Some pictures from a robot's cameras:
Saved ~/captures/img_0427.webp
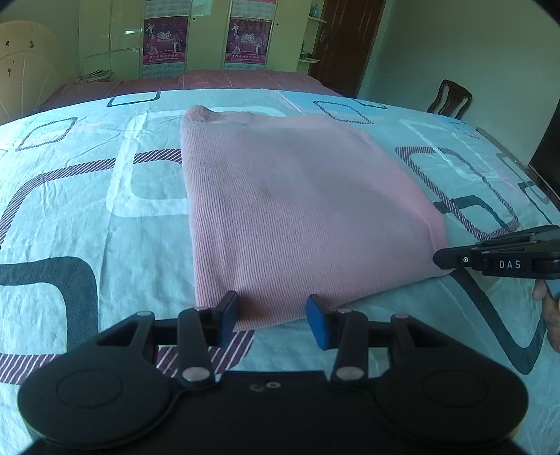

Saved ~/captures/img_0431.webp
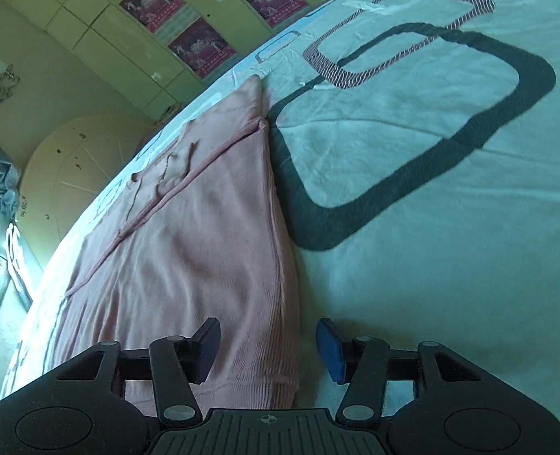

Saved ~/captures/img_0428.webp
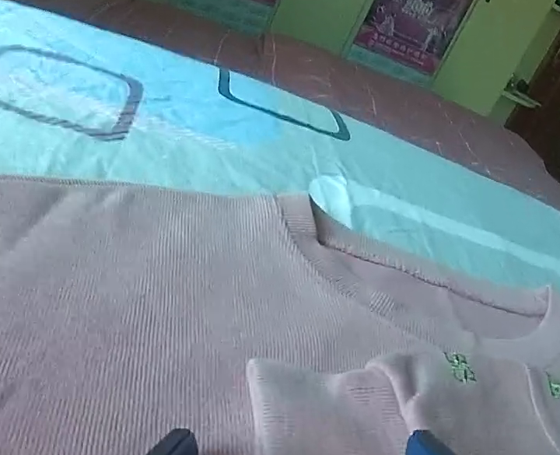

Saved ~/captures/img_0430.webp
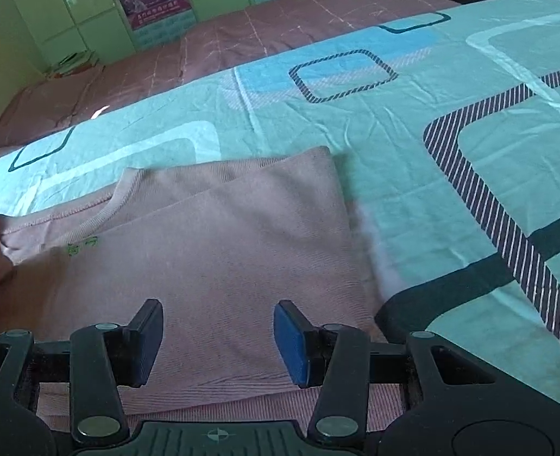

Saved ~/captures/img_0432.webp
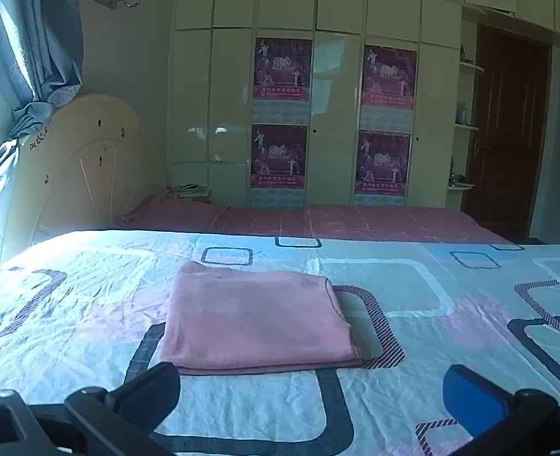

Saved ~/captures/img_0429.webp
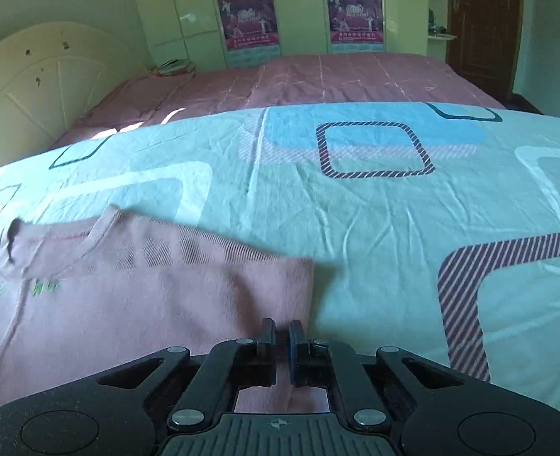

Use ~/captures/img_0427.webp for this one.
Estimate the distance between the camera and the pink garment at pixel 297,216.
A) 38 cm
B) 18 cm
B)
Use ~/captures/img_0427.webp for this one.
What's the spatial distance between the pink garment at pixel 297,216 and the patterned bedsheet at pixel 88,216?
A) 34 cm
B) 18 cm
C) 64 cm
B)
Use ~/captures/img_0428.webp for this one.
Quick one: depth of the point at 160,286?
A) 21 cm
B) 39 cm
A)
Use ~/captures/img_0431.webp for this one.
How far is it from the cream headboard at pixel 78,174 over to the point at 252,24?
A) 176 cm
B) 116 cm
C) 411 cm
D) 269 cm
A)
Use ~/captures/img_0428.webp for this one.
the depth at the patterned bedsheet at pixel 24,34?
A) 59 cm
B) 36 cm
B)
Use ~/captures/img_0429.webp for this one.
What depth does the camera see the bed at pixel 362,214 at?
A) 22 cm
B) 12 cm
A)
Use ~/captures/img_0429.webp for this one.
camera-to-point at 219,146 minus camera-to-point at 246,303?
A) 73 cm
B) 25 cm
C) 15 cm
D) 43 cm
C)
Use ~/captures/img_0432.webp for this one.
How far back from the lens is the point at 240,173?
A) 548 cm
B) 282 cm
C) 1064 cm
B)
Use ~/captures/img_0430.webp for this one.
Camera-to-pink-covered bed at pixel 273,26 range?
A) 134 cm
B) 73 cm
A)
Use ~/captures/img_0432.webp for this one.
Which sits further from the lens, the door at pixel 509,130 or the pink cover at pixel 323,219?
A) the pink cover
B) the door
B)
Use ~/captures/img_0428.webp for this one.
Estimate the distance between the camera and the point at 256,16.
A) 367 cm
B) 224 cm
B)
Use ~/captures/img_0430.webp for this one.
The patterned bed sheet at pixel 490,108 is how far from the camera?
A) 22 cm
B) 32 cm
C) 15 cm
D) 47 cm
B)
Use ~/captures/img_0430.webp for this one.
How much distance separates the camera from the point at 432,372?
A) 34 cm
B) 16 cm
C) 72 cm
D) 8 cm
D)
